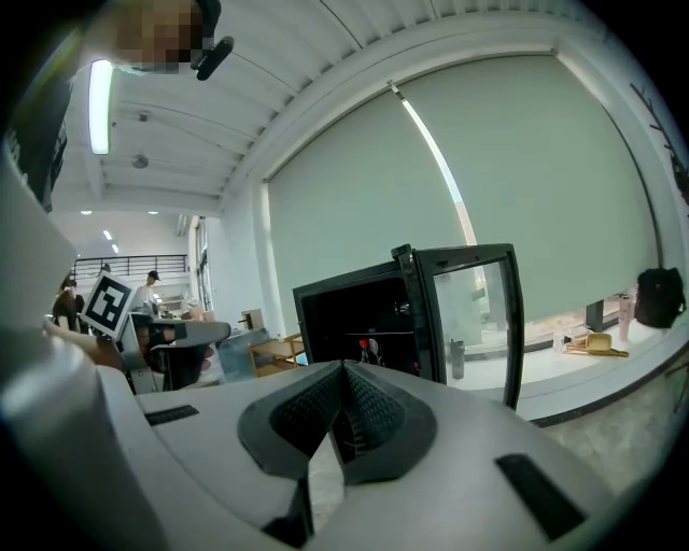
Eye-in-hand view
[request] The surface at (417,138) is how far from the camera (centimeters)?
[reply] 91.0 cm.
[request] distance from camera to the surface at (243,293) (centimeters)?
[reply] 186.6 cm.
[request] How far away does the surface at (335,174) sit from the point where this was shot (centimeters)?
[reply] 130.0 cm.
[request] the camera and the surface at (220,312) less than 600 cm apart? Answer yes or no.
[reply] Yes.
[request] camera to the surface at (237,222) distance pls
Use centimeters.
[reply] 193.8 cm.
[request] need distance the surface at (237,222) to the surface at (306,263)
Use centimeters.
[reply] 134.0 cm.
